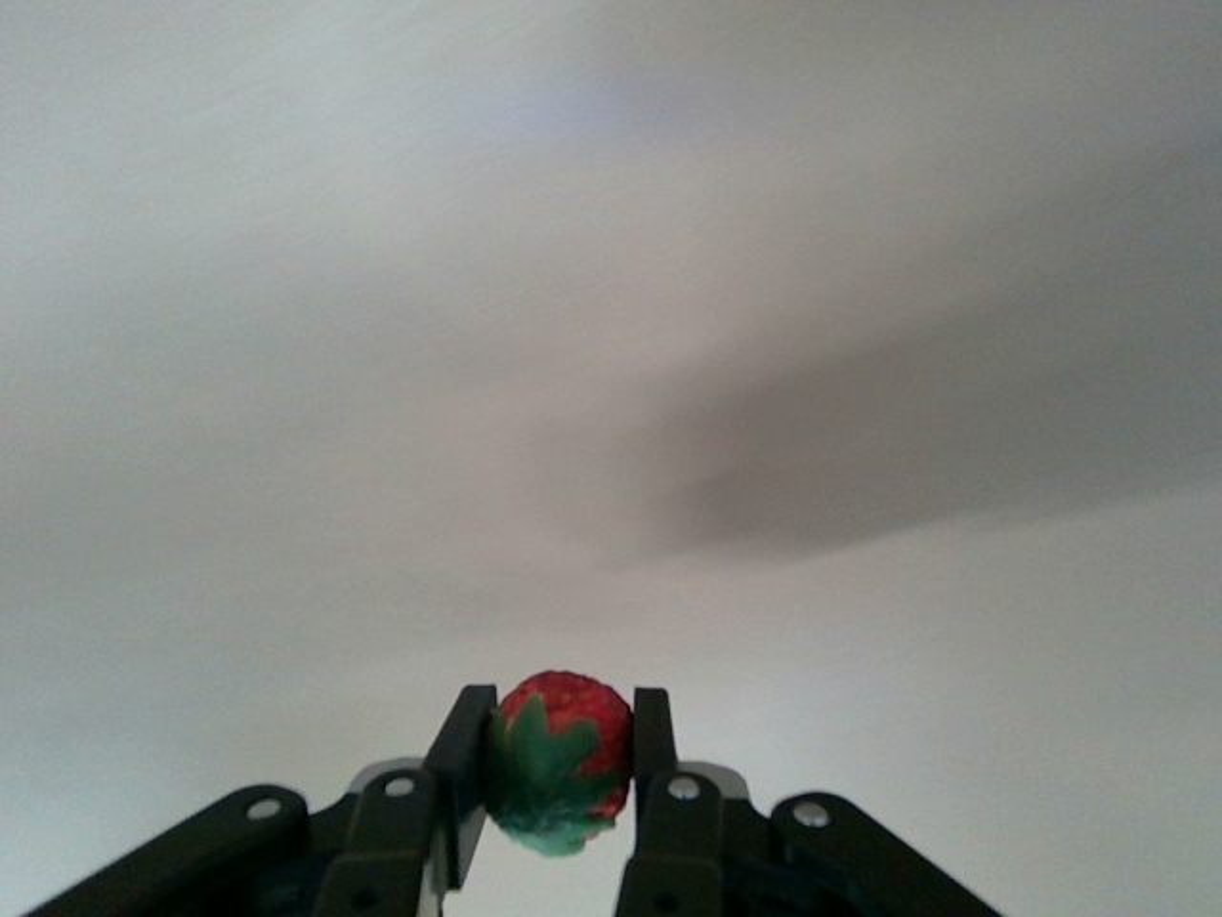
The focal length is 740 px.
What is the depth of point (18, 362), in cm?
21.8
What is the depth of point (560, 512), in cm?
22.6
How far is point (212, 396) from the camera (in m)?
0.217
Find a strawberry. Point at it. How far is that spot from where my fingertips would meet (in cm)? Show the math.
Where the fingertips would meet: pixel (567, 730), depth ~ 16.4 cm
Strawberry: pixel (558, 749), depth ~ 12.9 cm
Forward = object depth - fingertip depth = 12.9 - 16.4 = -3.5 cm
Right of the fingertips ~ 0.1 cm
Down from the fingertips ~ -0.9 cm
Distance = sqrt(forward**2 + right**2 + down**2) = sqrt((-3.5)**2 + 0.1**2 + (-0.9)**2) = 3.6 cm
